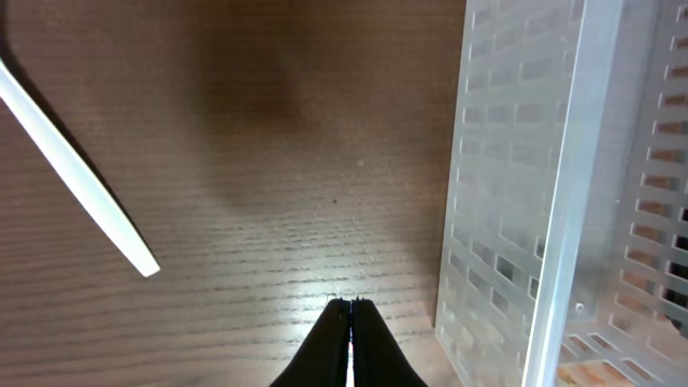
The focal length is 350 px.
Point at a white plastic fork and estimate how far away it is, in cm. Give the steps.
Position in the image: (87, 188)
Edge pixels: (61, 179), (84, 161)
Apparent size = sqrt((84 - 61)^2 + (179 - 161)^2) = 29 px
True size: about 1.2 cm
Depth = focal length * true size / apparent size = 350 * 1.2 / 29 = 14.5 cm
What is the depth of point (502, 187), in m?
0.12
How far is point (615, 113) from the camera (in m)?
0.18
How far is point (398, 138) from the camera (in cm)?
16.9
